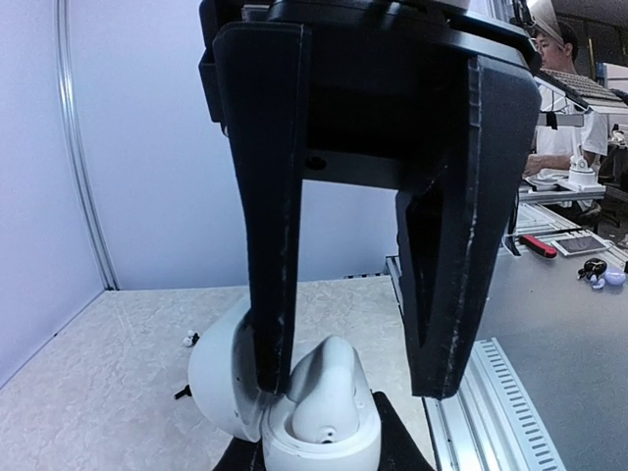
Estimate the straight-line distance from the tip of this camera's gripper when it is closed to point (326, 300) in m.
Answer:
0.546

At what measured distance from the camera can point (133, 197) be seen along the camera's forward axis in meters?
0.771

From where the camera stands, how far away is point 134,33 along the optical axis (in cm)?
63.8

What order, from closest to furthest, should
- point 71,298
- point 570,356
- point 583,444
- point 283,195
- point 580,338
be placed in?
point 283,195 < point 583,444 < point 570,356 < point 580,338 < point 71,298

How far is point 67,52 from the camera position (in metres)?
0.642

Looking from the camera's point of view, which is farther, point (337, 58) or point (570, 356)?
point (570, 356)

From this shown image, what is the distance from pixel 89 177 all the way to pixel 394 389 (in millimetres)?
846

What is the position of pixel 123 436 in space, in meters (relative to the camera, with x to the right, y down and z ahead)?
(-0.246, 0.256, 0.346)

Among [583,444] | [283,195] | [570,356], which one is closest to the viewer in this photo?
[283,195]

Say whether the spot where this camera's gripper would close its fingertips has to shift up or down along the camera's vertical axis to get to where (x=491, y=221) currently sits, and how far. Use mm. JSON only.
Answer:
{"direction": "up", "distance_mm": 54}

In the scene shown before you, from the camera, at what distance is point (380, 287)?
25.90 inches

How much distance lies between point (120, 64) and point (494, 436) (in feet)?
3.201

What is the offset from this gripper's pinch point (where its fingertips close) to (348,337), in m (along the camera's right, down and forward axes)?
(0.051, 0.105, 0.426)

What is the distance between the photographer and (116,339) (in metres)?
0.569

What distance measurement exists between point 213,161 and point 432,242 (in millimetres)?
707

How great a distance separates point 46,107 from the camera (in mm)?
619

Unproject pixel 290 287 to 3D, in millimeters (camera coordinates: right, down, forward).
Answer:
(-5, 10, 68)

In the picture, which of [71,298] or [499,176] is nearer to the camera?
[499,176]

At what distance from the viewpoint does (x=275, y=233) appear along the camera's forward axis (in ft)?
0.207

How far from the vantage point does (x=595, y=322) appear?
1.368ft

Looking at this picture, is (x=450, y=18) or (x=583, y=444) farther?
(x=583, y=444)

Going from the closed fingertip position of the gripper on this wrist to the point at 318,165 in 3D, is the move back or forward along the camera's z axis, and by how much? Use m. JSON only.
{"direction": "forward", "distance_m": 0.023}

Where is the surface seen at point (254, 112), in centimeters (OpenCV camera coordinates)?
(-1.0, -2.1, 5.6)

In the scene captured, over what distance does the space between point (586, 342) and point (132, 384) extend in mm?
683

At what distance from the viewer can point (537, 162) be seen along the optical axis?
1.230 metres

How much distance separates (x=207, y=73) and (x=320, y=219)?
2.223 feet

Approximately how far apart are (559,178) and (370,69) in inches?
57.67
